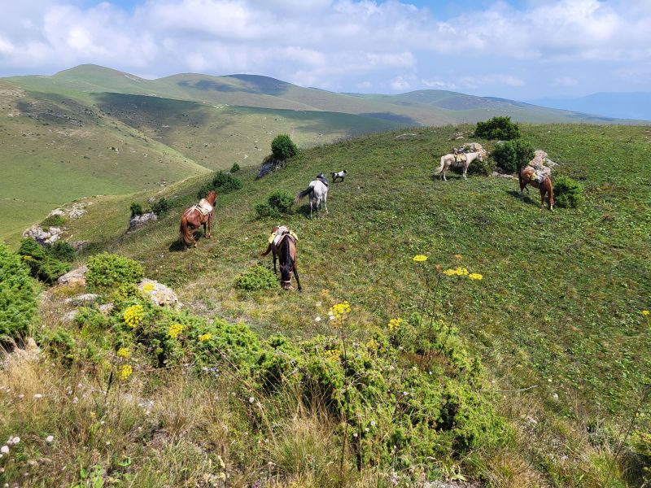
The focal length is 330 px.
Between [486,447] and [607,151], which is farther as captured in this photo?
[607,151]

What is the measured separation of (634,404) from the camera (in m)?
8.84

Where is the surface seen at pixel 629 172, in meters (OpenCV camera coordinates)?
(22.35, -5.30, 24.14)

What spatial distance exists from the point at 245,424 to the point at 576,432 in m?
6.24

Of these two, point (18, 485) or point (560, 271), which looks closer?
point (18, 485)

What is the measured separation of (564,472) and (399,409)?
2.08 metres

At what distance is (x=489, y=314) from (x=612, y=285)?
617cm

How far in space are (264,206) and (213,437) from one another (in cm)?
1866

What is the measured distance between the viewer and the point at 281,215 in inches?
841

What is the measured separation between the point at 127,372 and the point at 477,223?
63.4 ft

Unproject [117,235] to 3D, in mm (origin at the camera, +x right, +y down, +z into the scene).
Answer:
(-23060, -948, 36406)

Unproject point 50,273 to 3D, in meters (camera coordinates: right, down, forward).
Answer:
(-11.07, 1.19, 13.19)

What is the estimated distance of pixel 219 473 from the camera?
3.11 metres

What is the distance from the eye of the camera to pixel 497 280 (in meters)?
14.9

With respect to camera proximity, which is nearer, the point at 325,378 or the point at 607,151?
the point at 325,378

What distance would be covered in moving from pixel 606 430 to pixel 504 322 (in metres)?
6.64

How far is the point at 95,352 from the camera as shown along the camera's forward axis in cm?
480

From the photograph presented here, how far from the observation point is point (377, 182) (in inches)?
1041

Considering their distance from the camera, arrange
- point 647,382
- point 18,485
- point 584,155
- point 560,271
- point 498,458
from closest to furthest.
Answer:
point 18,485
point 498,458
point 647,382
point 560,271
point 584,155

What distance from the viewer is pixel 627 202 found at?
20.6 metres

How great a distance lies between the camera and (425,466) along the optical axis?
3.74 m

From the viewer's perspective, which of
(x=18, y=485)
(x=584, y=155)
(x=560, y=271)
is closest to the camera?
(x=18, y=485)

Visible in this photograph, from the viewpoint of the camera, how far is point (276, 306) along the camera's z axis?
481 inches
